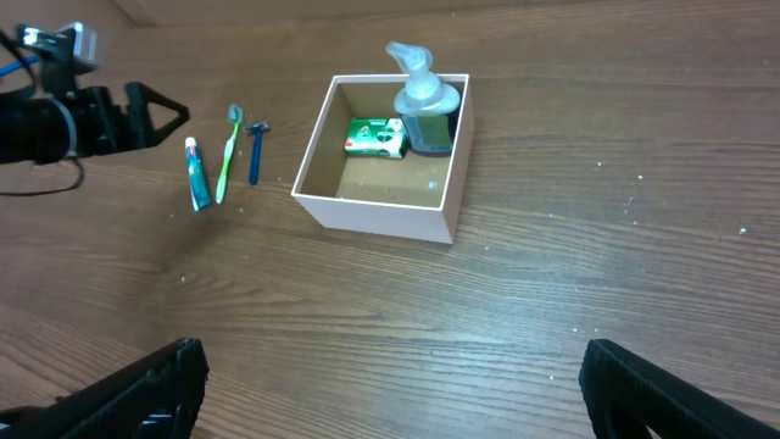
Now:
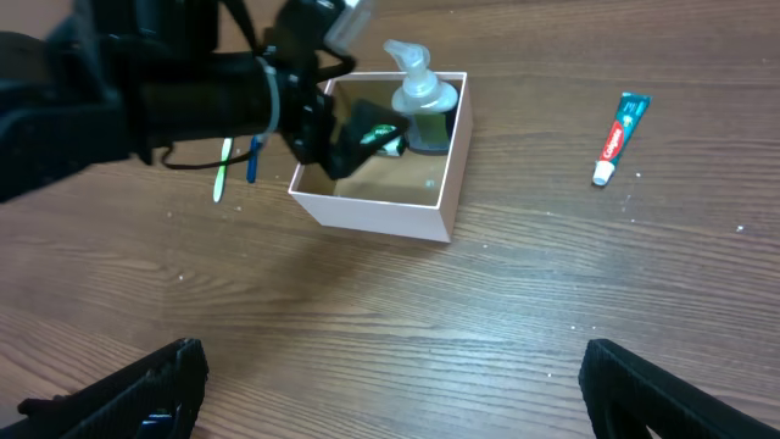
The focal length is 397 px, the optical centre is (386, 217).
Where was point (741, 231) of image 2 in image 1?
[744, 233]
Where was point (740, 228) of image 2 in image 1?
[742, 230]
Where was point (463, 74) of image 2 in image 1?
[465, 76]
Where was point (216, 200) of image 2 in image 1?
[218, 202]
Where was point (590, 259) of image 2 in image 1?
[592, 261]
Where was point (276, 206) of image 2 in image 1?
[278, 208]
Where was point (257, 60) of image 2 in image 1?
moved
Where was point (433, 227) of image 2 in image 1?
[436, 229]
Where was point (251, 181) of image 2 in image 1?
[253, 183]
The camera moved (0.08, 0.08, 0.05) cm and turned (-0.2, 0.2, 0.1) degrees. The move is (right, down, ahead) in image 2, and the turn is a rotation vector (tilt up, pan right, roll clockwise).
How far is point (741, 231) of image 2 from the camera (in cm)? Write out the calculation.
Same point in image 1: (744, 233)
Lens distortion: small
With the camera's turn undone = (744, 233) rotated by (0.2, -0.2, -0.1) degrees = (741, 231)
Disparity in x = 741 − 741 = 0 px, too small to triangulate
Depth ≈ 42.2 cm
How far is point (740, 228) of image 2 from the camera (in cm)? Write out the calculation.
Same point in image 1: (742, 230)
Lens distortion: small
With the camera's turn undone = (742, 230) rotated by (0.2, -0.2, -0.1) degrees = (739, 228)
Disparity in x = 739 − 740 = -1 px, too small to triangulate
Depth ≈ 42.3 cm
